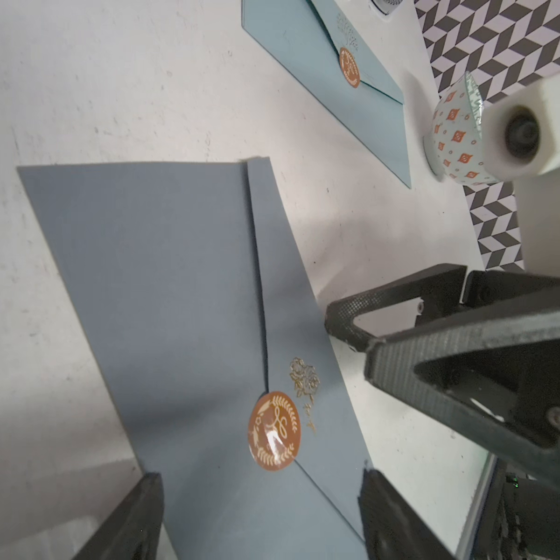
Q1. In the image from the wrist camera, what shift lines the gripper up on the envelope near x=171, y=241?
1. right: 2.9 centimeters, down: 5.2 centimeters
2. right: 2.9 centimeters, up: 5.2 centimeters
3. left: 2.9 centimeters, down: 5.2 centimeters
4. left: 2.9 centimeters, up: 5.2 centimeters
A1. 4

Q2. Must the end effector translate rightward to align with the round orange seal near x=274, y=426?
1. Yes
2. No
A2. 1

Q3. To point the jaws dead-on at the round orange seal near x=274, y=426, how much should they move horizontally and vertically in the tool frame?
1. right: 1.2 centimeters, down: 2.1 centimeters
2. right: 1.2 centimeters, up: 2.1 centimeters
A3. 1

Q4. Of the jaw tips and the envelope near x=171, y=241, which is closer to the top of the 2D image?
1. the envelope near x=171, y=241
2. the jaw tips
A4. 1

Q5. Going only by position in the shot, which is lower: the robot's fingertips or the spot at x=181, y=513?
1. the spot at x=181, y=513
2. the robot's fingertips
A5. 1

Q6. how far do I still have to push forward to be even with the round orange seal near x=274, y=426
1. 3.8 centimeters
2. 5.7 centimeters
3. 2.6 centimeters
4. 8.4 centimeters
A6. 1

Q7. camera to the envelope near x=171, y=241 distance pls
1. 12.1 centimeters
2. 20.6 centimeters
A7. 1

